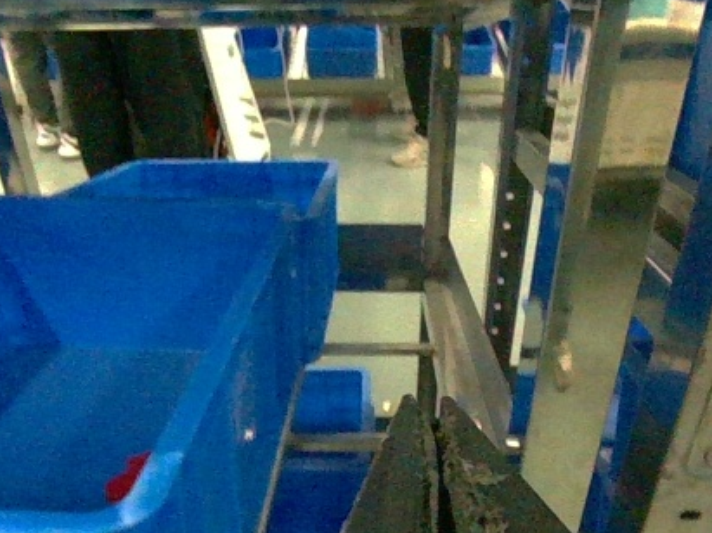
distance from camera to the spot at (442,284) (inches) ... 41.1
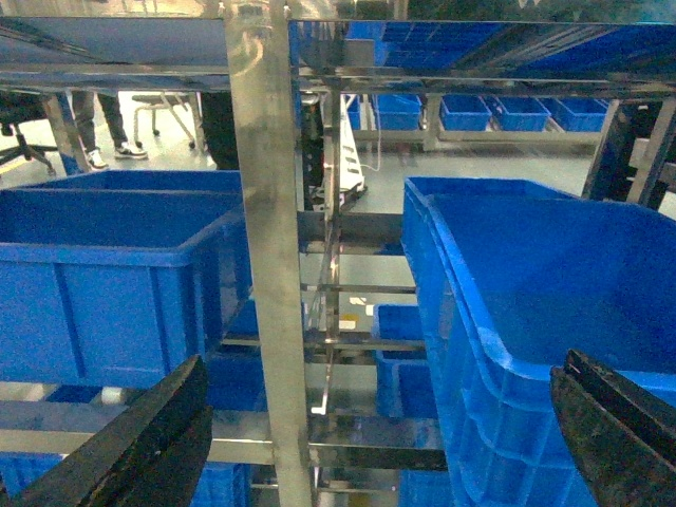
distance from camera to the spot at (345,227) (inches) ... 44.9
